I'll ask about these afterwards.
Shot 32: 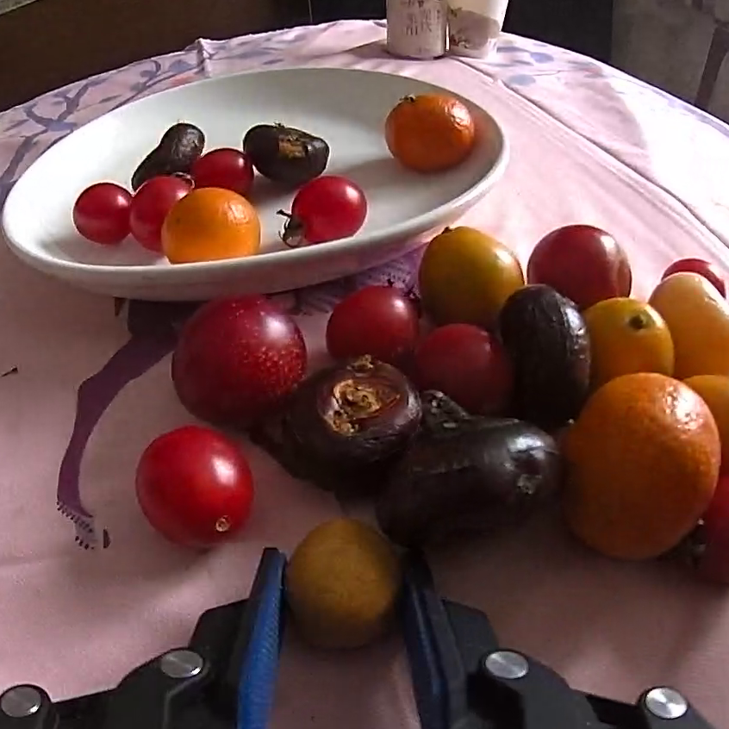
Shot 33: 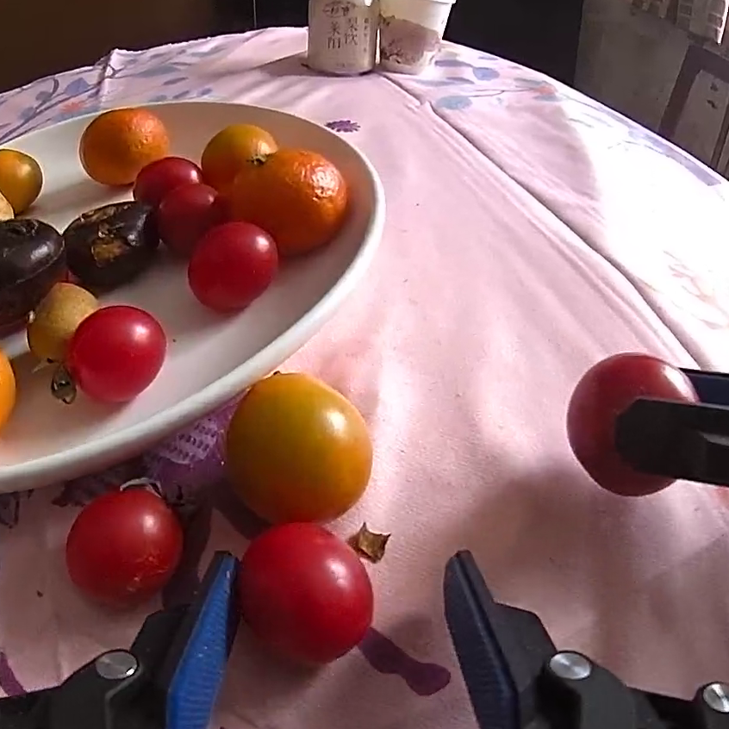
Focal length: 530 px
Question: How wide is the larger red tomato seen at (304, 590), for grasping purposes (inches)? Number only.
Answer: 1.1

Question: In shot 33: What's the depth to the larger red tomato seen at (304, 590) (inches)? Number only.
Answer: 4.2

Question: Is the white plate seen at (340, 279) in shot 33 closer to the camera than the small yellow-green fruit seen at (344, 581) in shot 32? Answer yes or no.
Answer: No.

